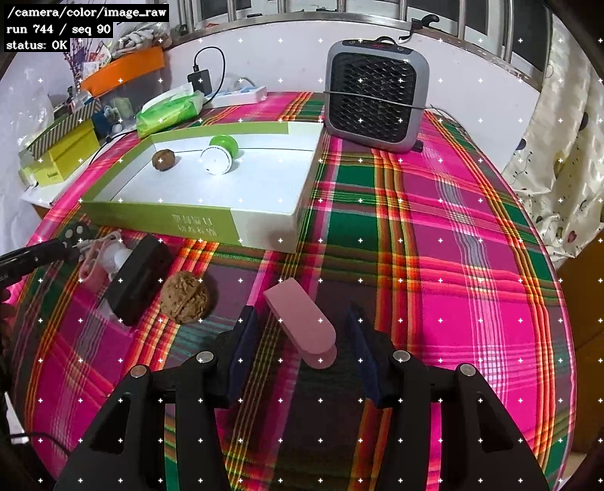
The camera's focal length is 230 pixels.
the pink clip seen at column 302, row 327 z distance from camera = 102 millimeters
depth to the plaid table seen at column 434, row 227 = 168 millimeters
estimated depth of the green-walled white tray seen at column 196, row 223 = 145 millimeters
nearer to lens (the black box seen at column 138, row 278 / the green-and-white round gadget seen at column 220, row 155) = the black box
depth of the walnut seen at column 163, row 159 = 222 millimeters
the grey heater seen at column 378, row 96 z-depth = 194 millimeters
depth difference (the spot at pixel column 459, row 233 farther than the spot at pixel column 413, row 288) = 28 millimeters
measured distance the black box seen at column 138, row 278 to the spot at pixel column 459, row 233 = 242 millimeters
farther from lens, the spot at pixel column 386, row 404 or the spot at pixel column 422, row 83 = the spot at pixel column 422, row 83
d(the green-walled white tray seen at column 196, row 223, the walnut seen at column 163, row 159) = 149 millimeters
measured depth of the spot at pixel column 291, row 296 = 114 millimeters
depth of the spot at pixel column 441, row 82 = 348 millimeters
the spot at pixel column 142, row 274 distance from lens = 120 millimeters
